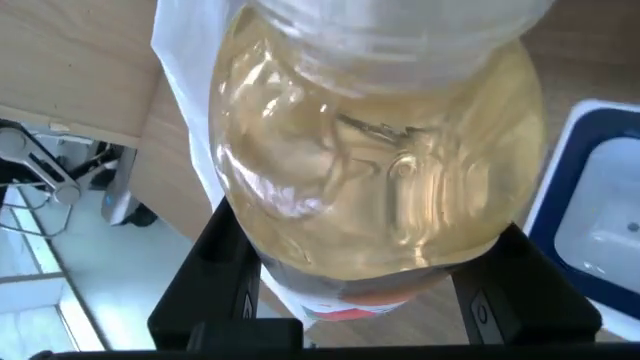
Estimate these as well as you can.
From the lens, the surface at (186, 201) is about 0.4 m away.
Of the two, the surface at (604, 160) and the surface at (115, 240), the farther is the surface at (115, 240).
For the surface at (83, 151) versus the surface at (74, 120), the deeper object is the surface at (83, 151).
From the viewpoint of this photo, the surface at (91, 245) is 2.0 m away.
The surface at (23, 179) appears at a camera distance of 1.9 m.
